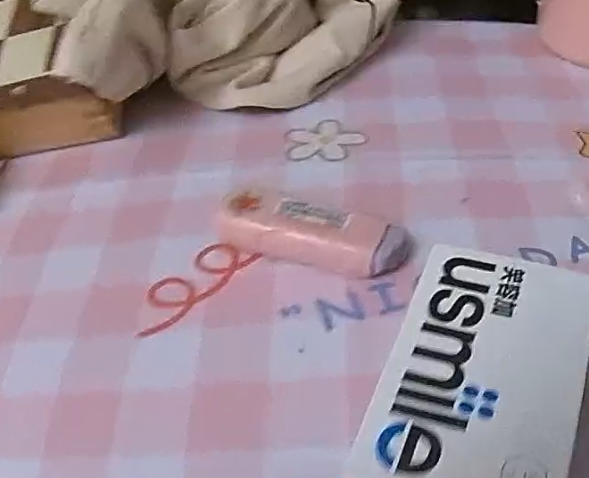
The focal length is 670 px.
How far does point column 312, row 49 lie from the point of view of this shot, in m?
Approximately 0.358 metres.
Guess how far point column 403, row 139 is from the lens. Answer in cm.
Approximately 32.1 centimetres.
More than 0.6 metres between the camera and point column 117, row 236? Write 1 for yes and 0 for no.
0
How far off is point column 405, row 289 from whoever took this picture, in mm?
Approximately 244 millimetres.
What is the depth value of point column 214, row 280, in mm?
Approximately 260 millimetres.
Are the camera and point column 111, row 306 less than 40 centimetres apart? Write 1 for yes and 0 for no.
1
